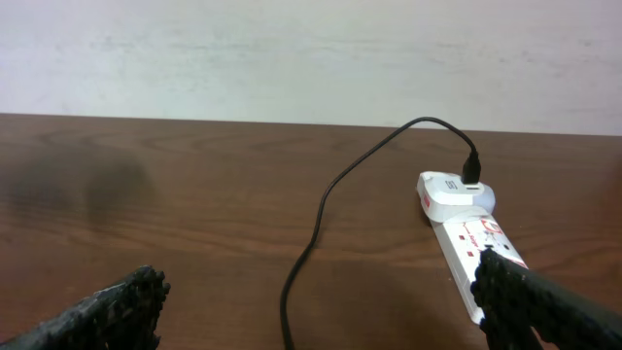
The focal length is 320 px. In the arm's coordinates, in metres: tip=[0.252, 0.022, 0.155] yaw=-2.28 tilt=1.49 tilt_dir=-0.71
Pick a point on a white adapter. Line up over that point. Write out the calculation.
White adapter: pixel (457, 203)
Spot straight below the gripper: below the image
Offset right in the image ≈ 0.153 m
Offset up in the image ≈ 0.201 m
Image right, in the arm's axes = (cos(yaw), sin(yaw)) = (cos(-2.28), sin(-2.28)) = (-0.651, -0.759)
Image up, in the arm's axes = (-sin(yaw), cos(yaw)) = (0.759, -0.651)
Move = offset right × image right + offset up × image up = 0.153 × (-0.651, -0.759) + 0.201 × (0.759, -0.651) = (0.053, -0.247) m
New position = tip + move = (0.252, 0.022) + (0.053, -0.247) = (0.305, -0.225) m
Distance to move = √(0.053² + (-0.247)²) = 0.253 m
Already lined up (within 0.02 m)? 0.253 ≥ 0.02, so no
